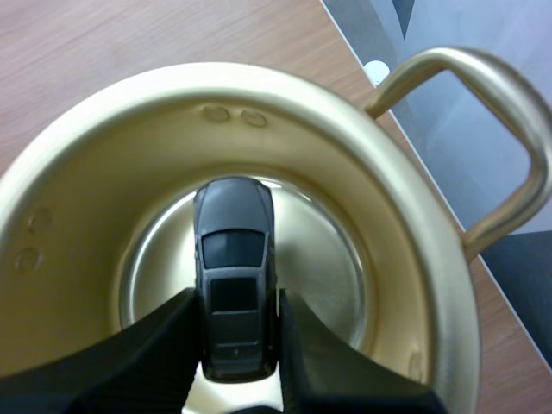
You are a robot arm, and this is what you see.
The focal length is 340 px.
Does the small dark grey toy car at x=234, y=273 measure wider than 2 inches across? No.
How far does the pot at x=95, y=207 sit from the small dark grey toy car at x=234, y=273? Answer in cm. Around 7.6 centimeters.
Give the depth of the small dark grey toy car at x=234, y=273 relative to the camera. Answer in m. Around 0.104 meters.
